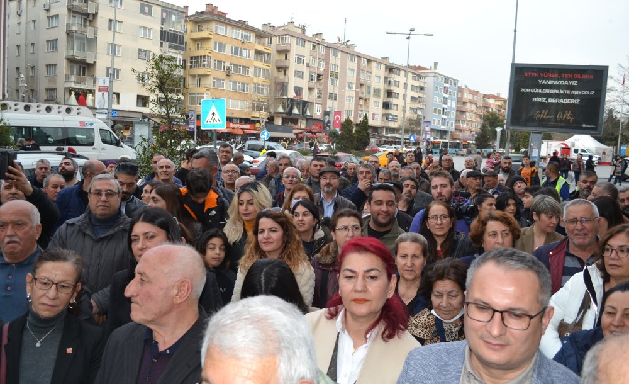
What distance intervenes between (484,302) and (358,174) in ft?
23.3

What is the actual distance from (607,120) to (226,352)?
54.4 m

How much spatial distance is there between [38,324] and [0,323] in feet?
1.18

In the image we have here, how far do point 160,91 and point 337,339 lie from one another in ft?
32.4

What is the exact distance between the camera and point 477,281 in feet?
7.27

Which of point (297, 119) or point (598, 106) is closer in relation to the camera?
point (598, 106)

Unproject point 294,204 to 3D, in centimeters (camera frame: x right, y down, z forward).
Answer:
(-22, 14, 572)

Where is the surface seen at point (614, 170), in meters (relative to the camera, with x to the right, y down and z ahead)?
(16.21, -1.17, 27.80)

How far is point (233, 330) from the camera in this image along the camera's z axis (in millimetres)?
1673

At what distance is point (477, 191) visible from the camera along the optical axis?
869 centimetres

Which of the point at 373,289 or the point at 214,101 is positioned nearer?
the point at 373,289

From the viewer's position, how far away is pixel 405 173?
10.4 m

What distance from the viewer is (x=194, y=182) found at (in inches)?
251

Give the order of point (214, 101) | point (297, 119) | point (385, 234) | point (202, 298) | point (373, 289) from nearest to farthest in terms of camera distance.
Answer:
point (373, 289) → point (202, 298) → point (385, 234) → point (214, 101) → point (297, 119)

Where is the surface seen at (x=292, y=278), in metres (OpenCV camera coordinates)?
(-0.16, 0.62, 3.69)

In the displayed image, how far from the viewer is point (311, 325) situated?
2953mm

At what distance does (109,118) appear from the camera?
27.5 m

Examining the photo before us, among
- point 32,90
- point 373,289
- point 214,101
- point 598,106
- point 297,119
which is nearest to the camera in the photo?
point 373,289

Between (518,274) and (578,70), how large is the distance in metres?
18.3

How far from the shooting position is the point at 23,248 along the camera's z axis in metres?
4.10

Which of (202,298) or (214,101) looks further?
(214,101)

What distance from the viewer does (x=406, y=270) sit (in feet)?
14.2

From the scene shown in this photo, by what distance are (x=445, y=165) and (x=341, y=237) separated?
887 centimetres
